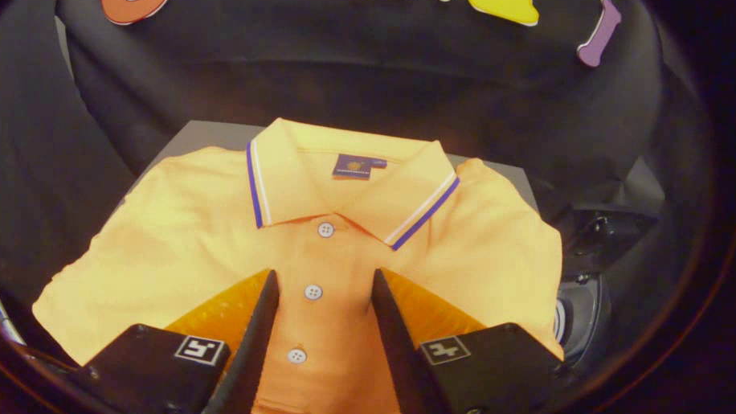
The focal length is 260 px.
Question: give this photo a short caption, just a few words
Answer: gripper over an orange polo shirt

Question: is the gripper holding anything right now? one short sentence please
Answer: no, its jaws are open with nothing gripped between them, though they may be brushing the fabric below.

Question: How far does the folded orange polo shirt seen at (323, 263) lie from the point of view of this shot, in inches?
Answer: Around 5.3 inches

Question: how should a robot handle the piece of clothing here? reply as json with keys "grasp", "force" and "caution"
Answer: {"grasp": "pinch a layer of fabric at an edge, such as the hem or a sleeve", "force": "light but firm enough that the cloth doesn't slip", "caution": "avoid pulling on the buttons or stretching the collar"}

